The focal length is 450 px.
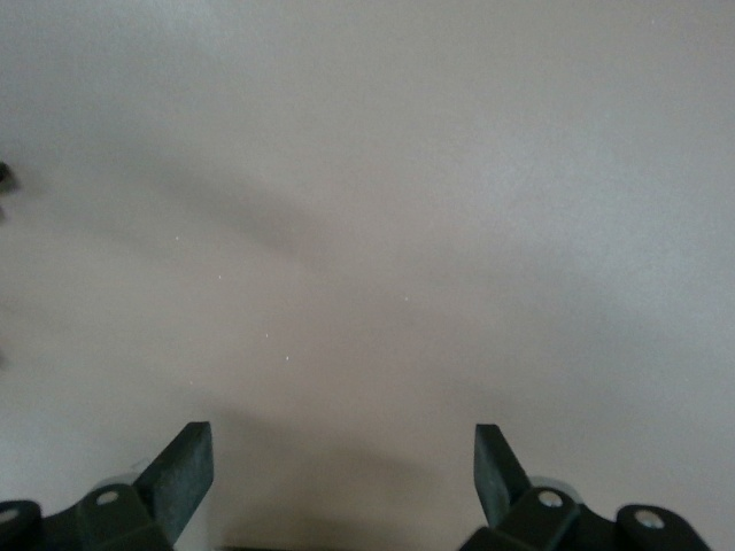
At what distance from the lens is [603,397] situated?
0.386 m

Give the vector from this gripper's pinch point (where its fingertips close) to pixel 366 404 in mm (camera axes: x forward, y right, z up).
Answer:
(219, 7, -45)

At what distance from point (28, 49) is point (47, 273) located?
157mm

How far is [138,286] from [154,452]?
15.8 cm

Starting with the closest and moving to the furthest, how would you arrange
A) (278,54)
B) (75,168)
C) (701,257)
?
1. (278,54)
2. (75,168)
3. (701,257)

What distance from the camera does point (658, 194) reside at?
33.1 cm

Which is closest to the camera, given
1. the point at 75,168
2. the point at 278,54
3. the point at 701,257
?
the point at 278,54

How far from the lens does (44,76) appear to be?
0.979ft

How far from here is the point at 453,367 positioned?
0.374 m

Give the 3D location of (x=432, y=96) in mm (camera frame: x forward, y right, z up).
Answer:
(307, 42, 127)

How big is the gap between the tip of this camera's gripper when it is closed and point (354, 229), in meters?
0.199

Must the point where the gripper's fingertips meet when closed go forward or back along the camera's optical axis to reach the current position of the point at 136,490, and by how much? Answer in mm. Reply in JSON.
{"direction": "back", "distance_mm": 58}

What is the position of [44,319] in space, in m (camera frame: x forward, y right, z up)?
(0.353, -0.262, -0.032)

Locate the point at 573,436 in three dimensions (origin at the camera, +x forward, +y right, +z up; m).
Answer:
(0.399, 0.183, -0.141)

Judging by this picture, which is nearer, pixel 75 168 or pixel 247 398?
pixel 75 168

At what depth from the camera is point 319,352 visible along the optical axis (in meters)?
0.367

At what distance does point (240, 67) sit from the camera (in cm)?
29.9

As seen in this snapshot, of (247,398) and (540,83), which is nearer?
(540,83)

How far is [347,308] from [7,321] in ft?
0.894

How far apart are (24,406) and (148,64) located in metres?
0.304

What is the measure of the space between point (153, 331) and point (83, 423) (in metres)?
0.114

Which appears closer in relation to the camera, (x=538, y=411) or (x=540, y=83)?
(x=540, y=83)

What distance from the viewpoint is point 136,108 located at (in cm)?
30.6

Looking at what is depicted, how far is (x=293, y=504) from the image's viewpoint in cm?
41.6

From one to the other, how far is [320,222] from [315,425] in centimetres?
17.9

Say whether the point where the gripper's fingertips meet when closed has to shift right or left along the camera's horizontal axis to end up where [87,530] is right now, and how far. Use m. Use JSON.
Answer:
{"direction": "left", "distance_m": 0.050}

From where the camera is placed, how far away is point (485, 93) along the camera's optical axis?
307mm
